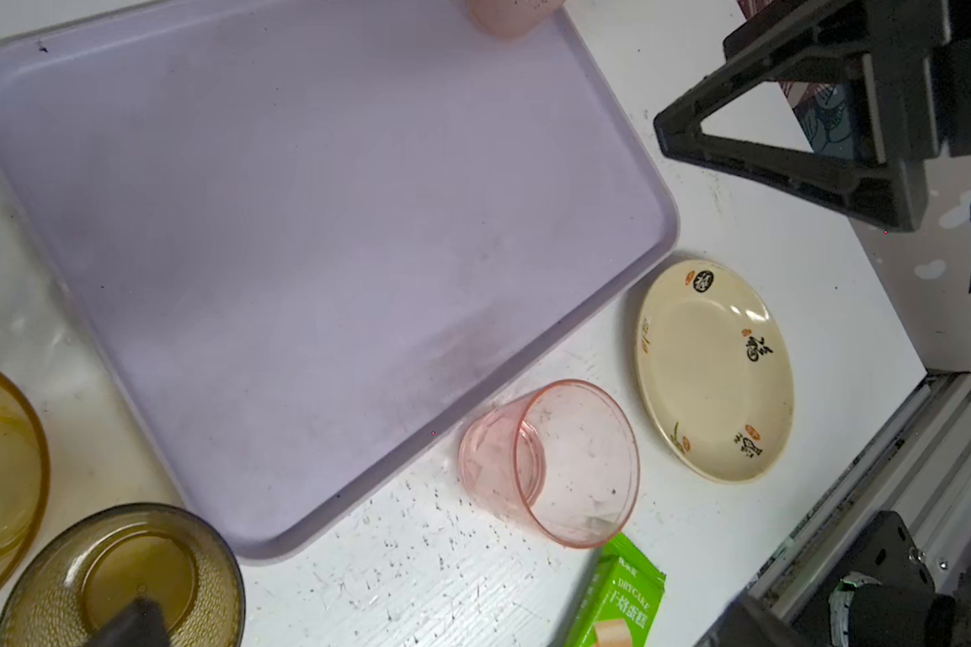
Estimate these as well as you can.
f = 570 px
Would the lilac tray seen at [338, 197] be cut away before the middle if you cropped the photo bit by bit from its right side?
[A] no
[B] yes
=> [A]
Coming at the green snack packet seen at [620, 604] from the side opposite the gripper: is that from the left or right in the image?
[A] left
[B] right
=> [B]
